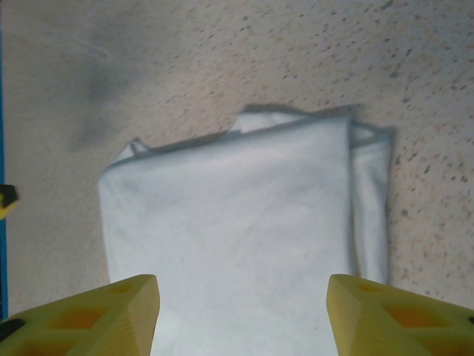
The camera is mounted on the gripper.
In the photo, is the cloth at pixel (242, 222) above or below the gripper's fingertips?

above

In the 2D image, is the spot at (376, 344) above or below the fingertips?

below

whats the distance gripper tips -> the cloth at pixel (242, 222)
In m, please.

0.137 m

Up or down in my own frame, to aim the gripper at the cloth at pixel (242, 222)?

down

